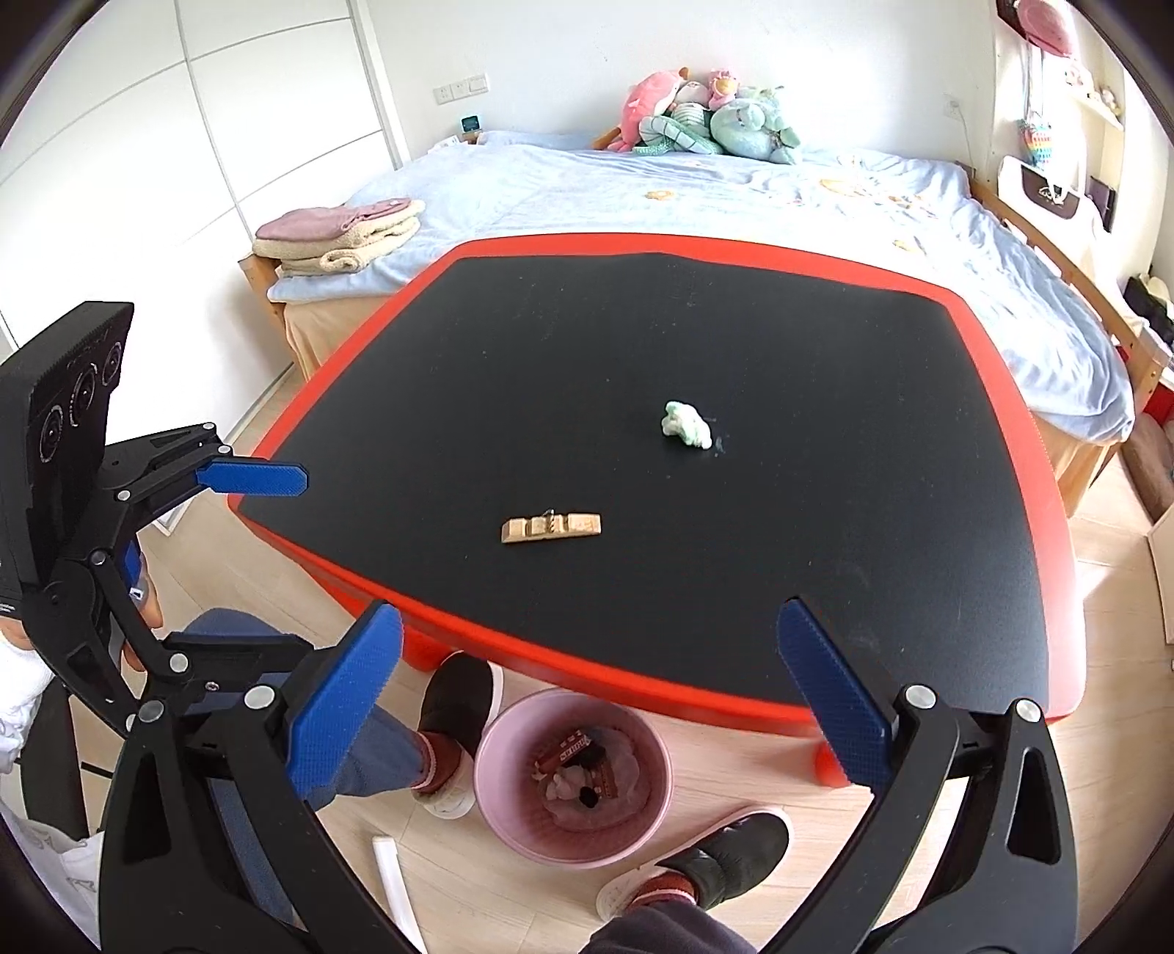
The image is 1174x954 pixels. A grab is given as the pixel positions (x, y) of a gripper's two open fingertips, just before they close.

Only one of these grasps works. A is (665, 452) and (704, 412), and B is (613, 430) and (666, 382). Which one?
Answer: A

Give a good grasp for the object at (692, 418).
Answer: [[667, 451], [704, 414]]

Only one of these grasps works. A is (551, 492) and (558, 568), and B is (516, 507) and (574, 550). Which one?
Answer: A

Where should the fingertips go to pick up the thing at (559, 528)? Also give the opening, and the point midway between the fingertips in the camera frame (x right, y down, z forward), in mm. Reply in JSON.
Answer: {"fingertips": [[548, 555], [550, 504]], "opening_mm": 35, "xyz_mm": [-21, 31, 265]}

